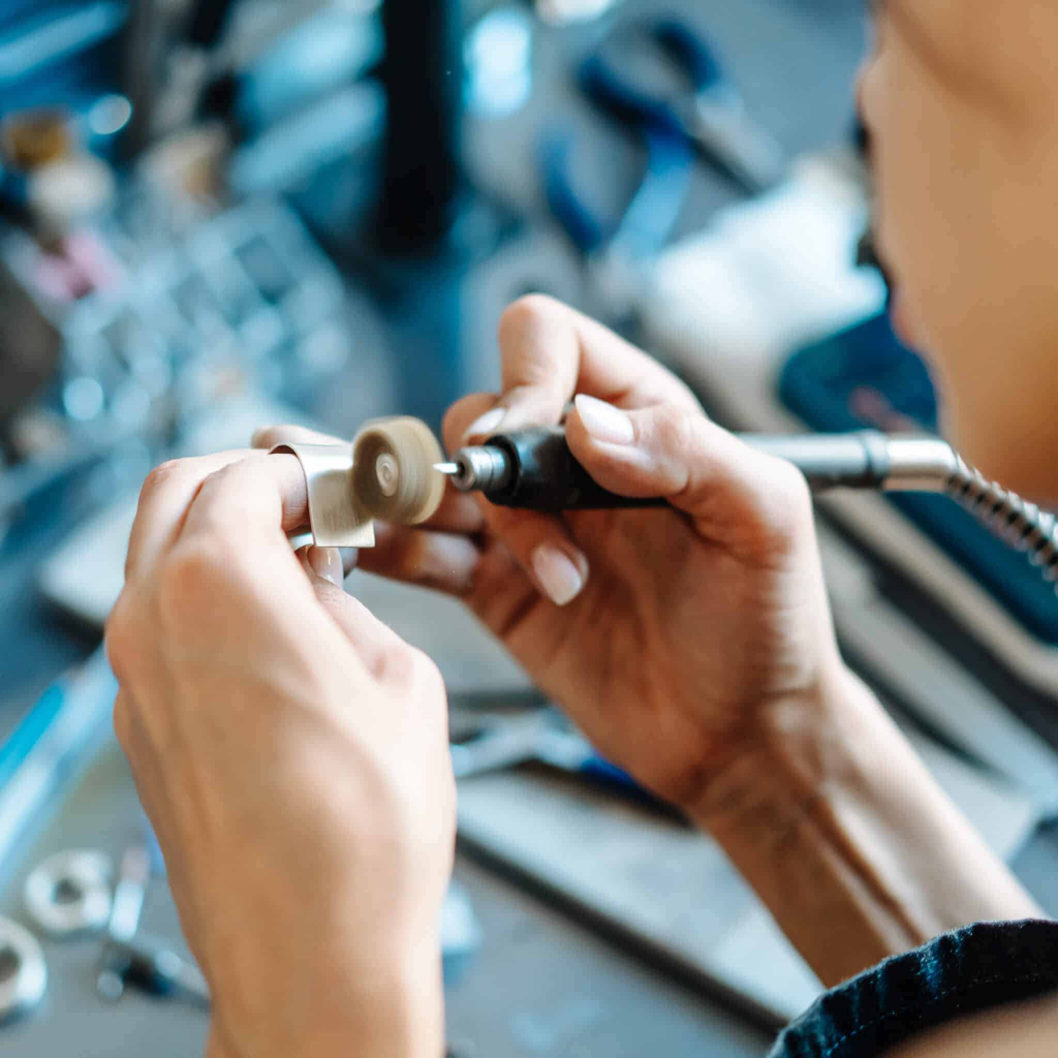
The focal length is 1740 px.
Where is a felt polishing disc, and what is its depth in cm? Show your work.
Pixel: (398, 470)
Endpoints: (385, 419), (410, 524)
Size in pixels = √((410 - 385)² + (524 - 419)²) = 108 px
Actual size ≈ 2.4 cm
Distance from the camera = focal length · actual size / size in pixels = 1740 · 2.4 / 108 = 38.7 cm
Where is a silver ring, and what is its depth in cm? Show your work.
Pixel: (70, 893)
Endpoints: (34, 922), (110, 859)
Size in pixels = √((110 - 34)² + (922 - 859)²) = 99 px
Actual size ≈ 2.8 cm
Distance from the camera = focal length · actual size / size in pixels = 1740 · 2.8 / 99 = 49.2 cm
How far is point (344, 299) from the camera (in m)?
0.727
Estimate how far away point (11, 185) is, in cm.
61.4
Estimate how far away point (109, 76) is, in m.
0.615
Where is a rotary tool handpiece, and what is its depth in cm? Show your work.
Pixel: (575, 490)
Endpoints: (448, 473), (951, 460)
Size in pixels = √((951 - 448)² + (473 - 460)²) = 503 px
Actual size ≈ 12.6 cm
Distance from the camera = focal length · actual size / size in pixels = 1740 · 12.6 / 503 = 43.6 cm
